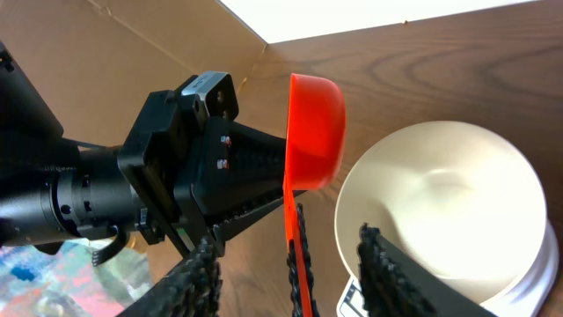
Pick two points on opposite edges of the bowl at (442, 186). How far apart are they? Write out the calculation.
Actual size ≈ 16.3 cm
Opposite edges: (343, 186), (544, 228)
Size in the image = sqrt((544 - 343)^2 + (228 - 186)^2) = 205 px
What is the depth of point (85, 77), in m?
0.749
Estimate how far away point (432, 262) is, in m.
0.268
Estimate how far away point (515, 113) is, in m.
0.313
